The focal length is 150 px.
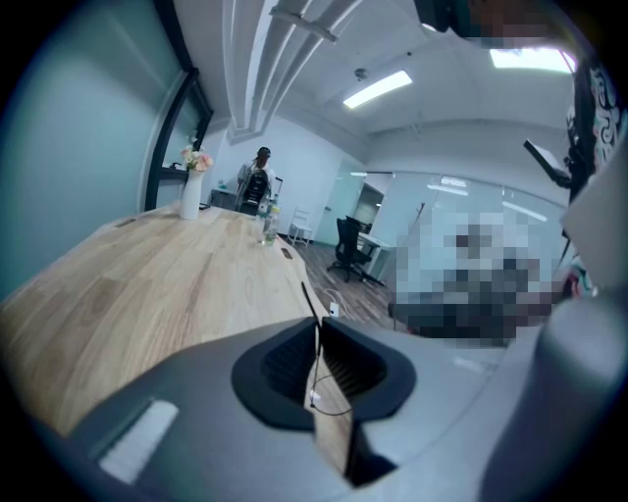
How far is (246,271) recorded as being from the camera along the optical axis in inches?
16.26

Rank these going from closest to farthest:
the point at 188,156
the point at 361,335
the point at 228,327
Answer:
the point at 361,335 → the point at 228,327 → the point at 188,156

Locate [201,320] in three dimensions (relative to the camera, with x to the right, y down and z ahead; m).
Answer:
(-0.203, 0.131, 0.208)

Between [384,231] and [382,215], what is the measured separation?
0.44 meters

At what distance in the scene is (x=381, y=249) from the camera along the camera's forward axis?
107.40 inches

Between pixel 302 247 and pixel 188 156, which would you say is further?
pixel 302 247

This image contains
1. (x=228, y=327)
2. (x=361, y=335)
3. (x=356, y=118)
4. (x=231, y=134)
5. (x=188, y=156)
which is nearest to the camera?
(x=361, y=335)

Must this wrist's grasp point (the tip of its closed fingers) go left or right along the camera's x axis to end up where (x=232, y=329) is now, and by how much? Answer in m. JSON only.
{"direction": "left", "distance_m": 0.156}

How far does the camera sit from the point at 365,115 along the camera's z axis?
111.59 inches

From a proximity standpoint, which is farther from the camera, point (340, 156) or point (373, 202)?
point (373, 202)

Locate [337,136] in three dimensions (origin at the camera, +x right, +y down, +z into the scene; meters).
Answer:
(0.546, -2.901, 3.365)

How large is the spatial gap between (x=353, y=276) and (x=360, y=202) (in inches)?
100.98

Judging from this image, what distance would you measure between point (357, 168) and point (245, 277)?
14.869ft

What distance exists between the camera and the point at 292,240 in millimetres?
3561

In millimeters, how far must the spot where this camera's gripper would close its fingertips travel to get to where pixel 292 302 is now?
272

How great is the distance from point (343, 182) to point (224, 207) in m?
3.09

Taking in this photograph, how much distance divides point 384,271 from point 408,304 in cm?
319.1

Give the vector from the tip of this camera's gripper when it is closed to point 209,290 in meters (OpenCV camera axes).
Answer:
(-0.245, 0.045, 0.170)

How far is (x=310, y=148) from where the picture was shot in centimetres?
320.0

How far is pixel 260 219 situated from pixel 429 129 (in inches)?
160.60

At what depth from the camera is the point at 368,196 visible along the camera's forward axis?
4.18m

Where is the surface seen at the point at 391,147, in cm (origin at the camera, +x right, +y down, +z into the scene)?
(201.0, -267.2, 330.6)

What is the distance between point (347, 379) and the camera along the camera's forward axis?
0.07 meters

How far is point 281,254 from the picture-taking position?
0.63 metres

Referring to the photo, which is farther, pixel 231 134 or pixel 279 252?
pixel 231 134

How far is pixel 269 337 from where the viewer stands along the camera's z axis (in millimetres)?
71

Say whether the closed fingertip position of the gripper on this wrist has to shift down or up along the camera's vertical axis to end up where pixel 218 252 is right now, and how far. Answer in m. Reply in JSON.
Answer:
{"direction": "up", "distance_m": 0.033}
